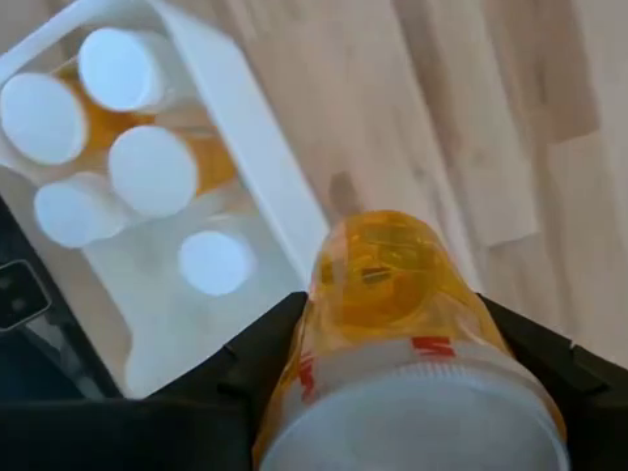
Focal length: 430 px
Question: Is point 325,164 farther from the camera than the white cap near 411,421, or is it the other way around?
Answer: point 325,164

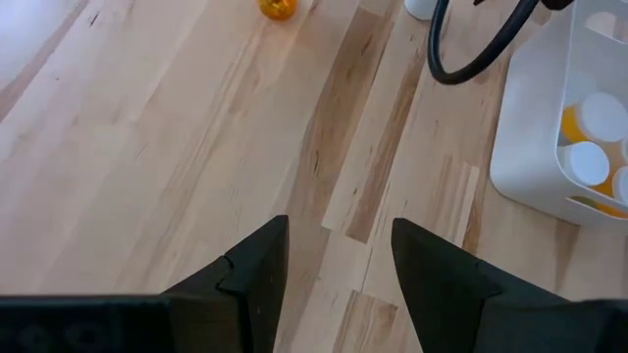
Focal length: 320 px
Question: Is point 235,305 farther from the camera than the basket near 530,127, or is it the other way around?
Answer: basket near 530,127

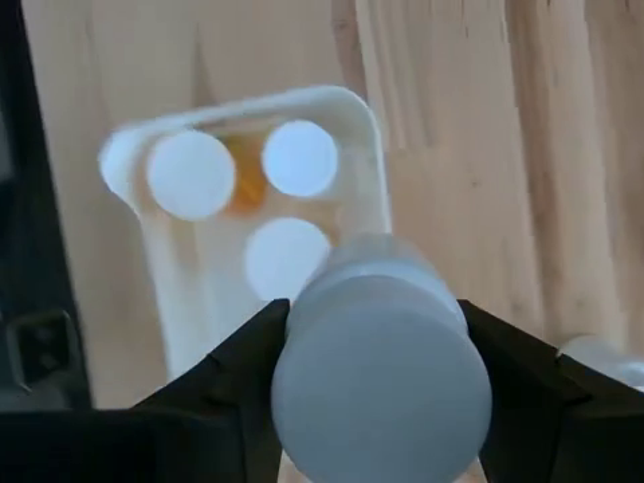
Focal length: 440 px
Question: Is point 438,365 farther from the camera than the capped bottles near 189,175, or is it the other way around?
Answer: capped bottles near 189,175

